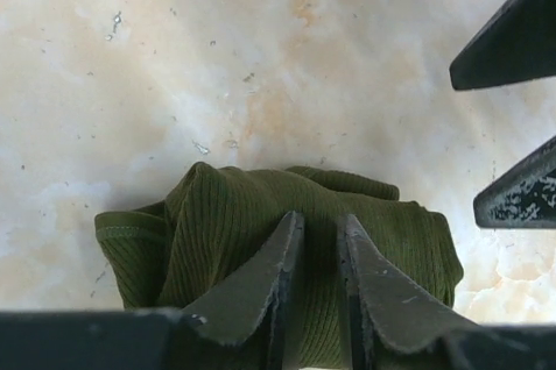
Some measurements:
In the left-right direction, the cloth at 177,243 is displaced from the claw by 4 cm to the left.
